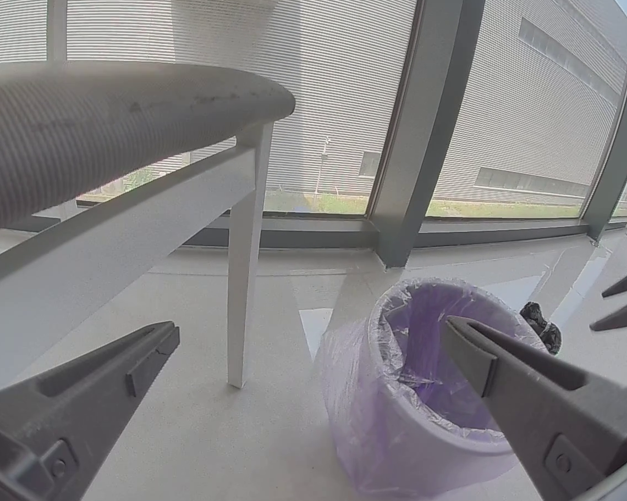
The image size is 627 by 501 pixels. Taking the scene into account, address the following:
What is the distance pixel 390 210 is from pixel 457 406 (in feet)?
1.69

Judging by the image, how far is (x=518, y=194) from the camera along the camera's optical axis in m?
1.02

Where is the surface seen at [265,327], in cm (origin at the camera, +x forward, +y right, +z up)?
(55.8, -9.2, -15.3)

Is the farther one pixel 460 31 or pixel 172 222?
pixel 460 31

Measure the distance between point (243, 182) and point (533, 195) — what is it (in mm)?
1327

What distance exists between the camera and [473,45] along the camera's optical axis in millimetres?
464

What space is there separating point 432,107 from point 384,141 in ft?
0.63

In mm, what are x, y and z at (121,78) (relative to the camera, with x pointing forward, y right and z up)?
(78, -72, 60)

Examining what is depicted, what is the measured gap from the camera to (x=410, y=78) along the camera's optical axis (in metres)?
0.60

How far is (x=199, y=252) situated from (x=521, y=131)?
1133mm

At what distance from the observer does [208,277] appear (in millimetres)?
630

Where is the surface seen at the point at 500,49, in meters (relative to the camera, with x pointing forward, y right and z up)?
(0.629, 0.589, 0.576)

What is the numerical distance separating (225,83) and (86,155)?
9.5cm

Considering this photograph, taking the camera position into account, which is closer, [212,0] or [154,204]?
[154,204]

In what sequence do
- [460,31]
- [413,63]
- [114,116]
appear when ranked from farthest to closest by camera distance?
[413,63], [460,31], [114,116]

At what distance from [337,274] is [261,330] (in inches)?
10.15

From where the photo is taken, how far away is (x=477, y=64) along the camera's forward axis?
0.65 m

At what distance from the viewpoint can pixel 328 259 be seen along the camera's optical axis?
0.77m

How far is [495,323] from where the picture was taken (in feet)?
1.15

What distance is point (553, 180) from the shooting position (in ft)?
3.42

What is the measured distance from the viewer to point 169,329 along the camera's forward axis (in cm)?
9.4

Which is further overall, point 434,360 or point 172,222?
point 434,360

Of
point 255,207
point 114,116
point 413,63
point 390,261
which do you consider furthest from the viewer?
point 390,261
